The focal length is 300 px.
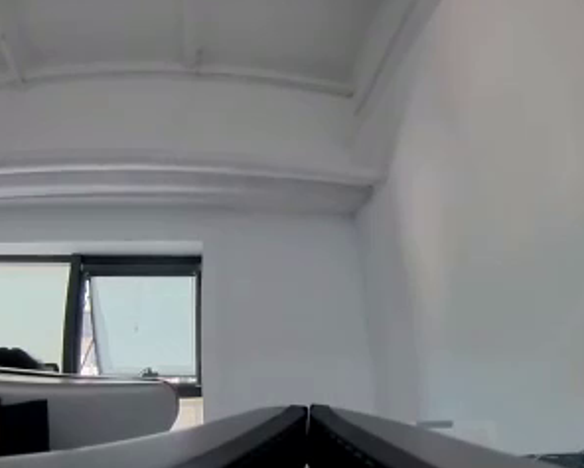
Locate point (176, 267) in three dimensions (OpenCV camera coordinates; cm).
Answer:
(-79.0, 22.0, 197.0)

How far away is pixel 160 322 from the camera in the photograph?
192.6cm

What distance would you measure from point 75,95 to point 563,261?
2.931m

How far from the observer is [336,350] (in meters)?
1.723

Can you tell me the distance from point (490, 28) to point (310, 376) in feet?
6.185

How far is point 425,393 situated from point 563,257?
89.6 cm

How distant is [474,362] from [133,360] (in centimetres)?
204.6

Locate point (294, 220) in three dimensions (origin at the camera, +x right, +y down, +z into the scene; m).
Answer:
(0.019, -0.093, 1.994)

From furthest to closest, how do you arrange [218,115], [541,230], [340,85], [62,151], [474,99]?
[340,85]
[218,115]
[62,151]
[474,99]
[541,230]

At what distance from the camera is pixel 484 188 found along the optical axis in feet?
3.083

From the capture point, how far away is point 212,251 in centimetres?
180.1

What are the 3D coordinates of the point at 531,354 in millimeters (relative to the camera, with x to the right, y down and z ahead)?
(725, 352, 696)

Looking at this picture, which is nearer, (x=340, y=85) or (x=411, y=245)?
(x=411, y=245)

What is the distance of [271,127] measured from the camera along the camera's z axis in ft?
6.976

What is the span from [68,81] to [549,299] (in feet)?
10.309

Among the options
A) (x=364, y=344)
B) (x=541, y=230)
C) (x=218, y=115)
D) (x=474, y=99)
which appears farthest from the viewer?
(x=218, y=115)

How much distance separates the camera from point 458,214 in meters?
1.068

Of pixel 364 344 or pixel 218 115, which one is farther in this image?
pixel 218 115

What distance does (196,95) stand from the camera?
6.928 feet

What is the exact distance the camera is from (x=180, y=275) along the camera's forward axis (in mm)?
2004

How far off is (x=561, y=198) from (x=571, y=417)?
0.614 m

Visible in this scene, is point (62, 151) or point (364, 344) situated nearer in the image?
point (62, 151)

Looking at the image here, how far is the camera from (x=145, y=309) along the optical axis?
193.1 centimetres
